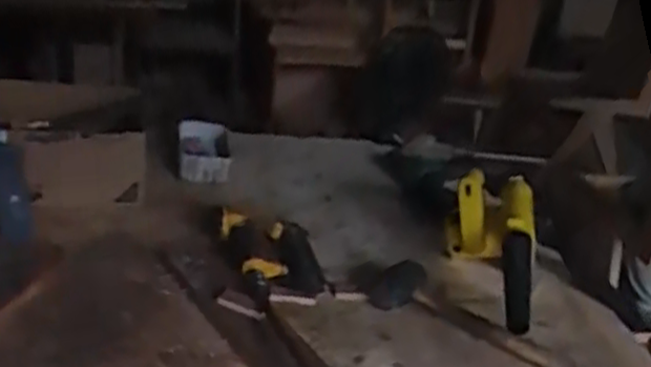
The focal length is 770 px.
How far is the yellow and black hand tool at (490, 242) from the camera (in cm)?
129.2
